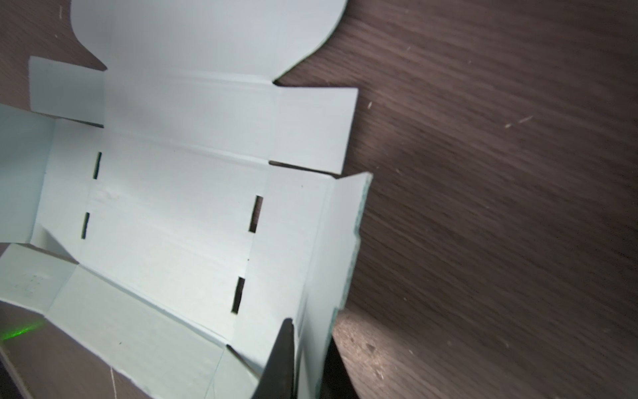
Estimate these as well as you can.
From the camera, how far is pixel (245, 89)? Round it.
Around 0.12 metres.
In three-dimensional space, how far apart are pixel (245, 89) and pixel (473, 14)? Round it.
Around 0.11 metres.
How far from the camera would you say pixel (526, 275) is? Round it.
Around 0.09 metres.
